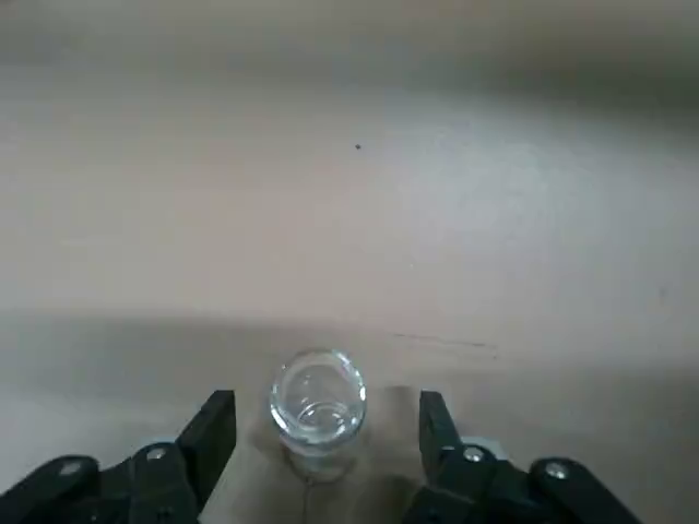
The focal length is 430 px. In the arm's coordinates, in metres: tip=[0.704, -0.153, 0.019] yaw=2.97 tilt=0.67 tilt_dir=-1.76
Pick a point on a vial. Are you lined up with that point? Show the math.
Vial: at (319, 405)
Going straight down, the gripper lands at: (329, 405)
Offset right in the picture ≈ 0.000 m
Offset up in the picture ≈ -0.011 m
Picture right, in the arm's axes = (cos(yaw), sin(yaw)) = (cos(2.97), sin(2.97)) = (-0.985, 0.171)
Picture up, in the arm's axes = (-sin(yaw), cos(yaw)) = (-0.171, -0.985)
Move = offset right × picture right + offset up × picture up = 0.000 × (-0.985, 0.171) + (-0.011) × (-0.171, -0.985) = (0.002, 0.011) m
Goal = tip + move = (0.704, -0.153) + (0.002, 0.011) = (0.706, -0.142) m
Distance to move = √(0.002² + 0.011²) = 0.011 m
Lined up (within 0.02 m)? 0.011 < 0.02, so yes
